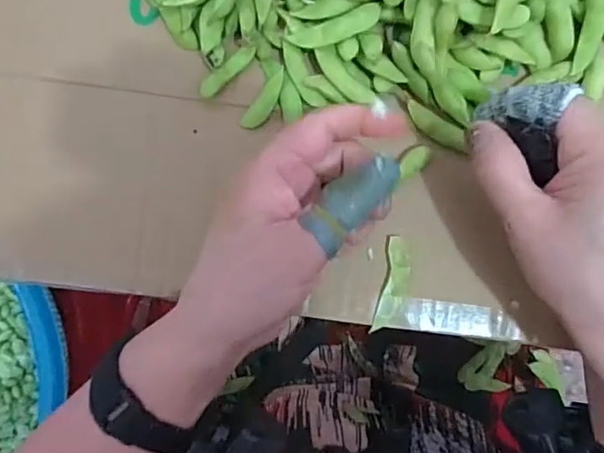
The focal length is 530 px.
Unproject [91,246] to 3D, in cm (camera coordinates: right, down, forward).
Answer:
(-12.1, 1.2, 30.7)

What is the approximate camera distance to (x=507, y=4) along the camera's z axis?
10.54 inches

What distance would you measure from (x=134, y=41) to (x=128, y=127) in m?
0.050

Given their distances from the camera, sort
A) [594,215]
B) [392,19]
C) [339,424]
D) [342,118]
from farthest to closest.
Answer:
[339,424]
[392,19]
[342,118]
[594,215]

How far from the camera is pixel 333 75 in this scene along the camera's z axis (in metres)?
0.300

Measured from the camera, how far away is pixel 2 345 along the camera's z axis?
51.2 centimetres

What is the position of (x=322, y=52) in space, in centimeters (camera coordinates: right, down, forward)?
(1.2, -9.7, 30.0)

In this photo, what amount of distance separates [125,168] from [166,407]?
13.8 cm

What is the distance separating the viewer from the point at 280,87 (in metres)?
0.307

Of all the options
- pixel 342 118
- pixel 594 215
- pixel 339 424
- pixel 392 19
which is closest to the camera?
pixel 594 215

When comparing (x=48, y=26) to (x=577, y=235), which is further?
(x=48, y=26)

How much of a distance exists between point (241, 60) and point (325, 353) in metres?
0.337

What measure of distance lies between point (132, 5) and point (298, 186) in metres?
0.158

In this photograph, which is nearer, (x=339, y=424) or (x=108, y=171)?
(x=108, y=171)

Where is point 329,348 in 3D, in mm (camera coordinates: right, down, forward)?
(29, 129, 557)

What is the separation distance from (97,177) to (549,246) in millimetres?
243

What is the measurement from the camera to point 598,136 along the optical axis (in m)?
0.227

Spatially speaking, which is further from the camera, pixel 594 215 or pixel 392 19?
pixel 392 19

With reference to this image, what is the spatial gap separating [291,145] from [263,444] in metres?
0.235

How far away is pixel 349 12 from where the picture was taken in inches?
11.69

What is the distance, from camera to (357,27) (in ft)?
0.976

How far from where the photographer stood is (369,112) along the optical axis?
0.830 ft

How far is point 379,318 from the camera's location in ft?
0.986
